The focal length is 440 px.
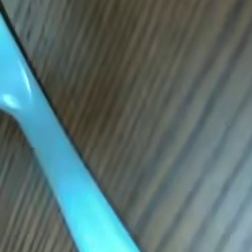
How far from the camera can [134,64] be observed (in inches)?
5.94

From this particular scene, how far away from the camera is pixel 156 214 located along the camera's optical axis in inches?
6.63

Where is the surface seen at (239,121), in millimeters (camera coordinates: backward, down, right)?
(-161, -2, 38)

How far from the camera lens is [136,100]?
15.5 cm

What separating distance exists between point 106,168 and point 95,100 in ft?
0.08

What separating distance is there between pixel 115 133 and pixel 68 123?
17 millimetres

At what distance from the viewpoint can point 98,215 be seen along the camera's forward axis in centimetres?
16.4

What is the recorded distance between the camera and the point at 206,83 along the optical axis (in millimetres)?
156

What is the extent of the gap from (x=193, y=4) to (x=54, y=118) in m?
0.06

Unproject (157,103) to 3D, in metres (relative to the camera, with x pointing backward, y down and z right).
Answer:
(-0.156, -0.008, 0.010)

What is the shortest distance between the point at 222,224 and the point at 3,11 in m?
0.11

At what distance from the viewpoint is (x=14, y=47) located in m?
0.14

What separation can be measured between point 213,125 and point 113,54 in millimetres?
43

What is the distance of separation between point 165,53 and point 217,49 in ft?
0.06

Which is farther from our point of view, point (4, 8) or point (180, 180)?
point (180, 180)

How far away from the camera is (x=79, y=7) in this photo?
0.469 feet

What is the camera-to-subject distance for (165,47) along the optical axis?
150 mm

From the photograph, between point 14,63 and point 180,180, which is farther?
point 180,180

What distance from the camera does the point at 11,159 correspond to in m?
0.15

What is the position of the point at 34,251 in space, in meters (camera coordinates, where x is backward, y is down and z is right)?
(-0.168, 0.049, -0.036)
